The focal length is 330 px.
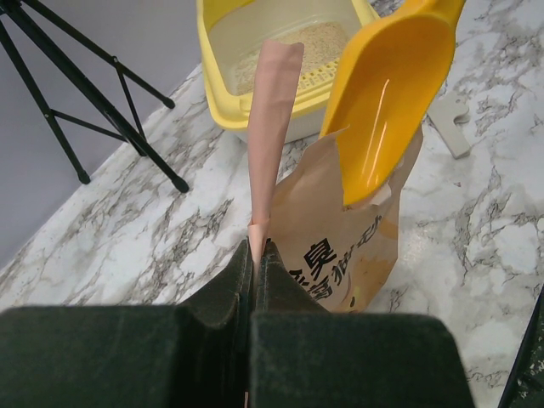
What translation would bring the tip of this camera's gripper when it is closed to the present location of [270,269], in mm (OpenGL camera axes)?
(5, -1, 40)

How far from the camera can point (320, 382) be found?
30 millimetres

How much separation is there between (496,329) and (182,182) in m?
0.445

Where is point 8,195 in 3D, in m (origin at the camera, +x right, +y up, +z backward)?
(-0.455, 0.022, -0.563)

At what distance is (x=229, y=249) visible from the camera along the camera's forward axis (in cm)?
45.3

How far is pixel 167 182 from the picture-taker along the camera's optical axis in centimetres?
56.8

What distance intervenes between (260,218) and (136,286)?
0.407m

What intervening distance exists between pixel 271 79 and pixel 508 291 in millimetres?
337

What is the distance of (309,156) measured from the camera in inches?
5.94

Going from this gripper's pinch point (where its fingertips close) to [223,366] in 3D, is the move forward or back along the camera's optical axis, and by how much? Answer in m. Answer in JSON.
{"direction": "back", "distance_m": 0.095}

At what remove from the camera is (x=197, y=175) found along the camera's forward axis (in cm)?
55.2

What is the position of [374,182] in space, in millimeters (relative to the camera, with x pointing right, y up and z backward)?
(62, 16, -206)

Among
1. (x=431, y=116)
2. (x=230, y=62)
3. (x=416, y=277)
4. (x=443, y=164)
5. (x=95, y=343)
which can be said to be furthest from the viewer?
(x=230, y=62)

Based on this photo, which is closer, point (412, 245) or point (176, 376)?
point (176, 376)

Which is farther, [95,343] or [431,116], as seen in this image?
[431,116]

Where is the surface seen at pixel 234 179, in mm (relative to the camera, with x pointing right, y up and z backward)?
(-63, 44, -520)

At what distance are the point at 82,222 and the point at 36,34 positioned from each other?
0.300 m

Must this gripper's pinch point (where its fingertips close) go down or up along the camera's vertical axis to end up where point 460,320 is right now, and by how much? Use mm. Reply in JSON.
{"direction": "down", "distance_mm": 92}

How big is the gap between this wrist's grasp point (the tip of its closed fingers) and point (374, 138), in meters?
0.105

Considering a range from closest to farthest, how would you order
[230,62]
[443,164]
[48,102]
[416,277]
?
1. [416,277]
2. [443,164]
3. [48,102]
4. [230,62]

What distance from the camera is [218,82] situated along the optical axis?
19.07 inches

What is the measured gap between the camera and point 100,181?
63.1cm

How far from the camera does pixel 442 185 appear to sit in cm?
40.4

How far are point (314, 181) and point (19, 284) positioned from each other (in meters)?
0.607

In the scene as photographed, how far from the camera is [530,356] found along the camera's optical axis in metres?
0.300

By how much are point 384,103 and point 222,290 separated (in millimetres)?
155

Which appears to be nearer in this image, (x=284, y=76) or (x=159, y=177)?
(x=284, y=76)
